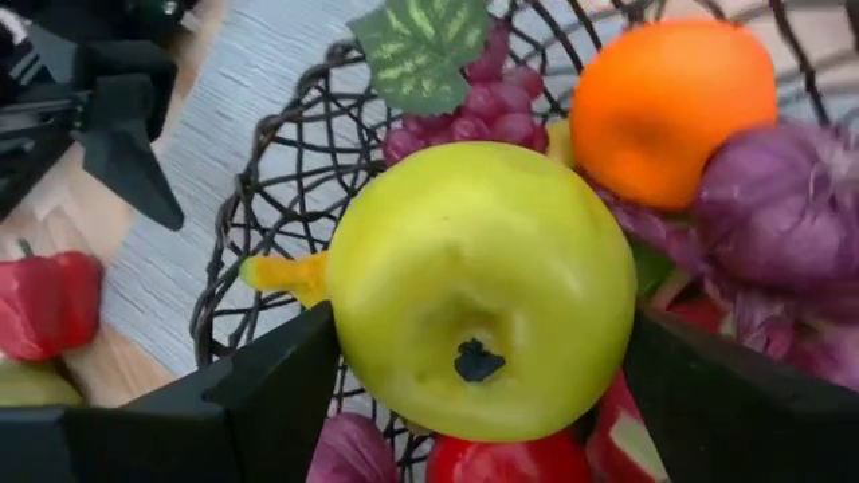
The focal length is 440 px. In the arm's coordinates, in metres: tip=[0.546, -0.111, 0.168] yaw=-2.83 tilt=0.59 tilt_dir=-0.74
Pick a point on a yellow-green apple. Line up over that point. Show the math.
Yellow-green apple: at (479, 290)
Spot straight below the gripper: (473, 317)
Gap right in the picture ≈ 0.007 m
Gap up in the picture ≈ 0.006 m
Picture right, in the arm's axes = (cos(yaw), sin(yaw)) = (cos(-2.83), sin(-2.83)) = (-0.952, -0.307)
Picture up, in the arm's axes = (-sin(yaw), cos(yaw)) = (0.307, -0.952)
Move = gap right * picture right + gap up * picture up = 0.007 * (-0.952, -0.307) + 0.006 * (0.307, -0.952) = (-0.005, -0.008) m
Goal = tip + move = (0.546, -0.111) + (-0.005, -0.008) = (0.541, -0.119) m
Length of the move = sqrt((-0.005)^2 + (-0.008)^2) = 0.009 m
Already lined up (within 0.02 m)? 0.009 < 0.02, so yes
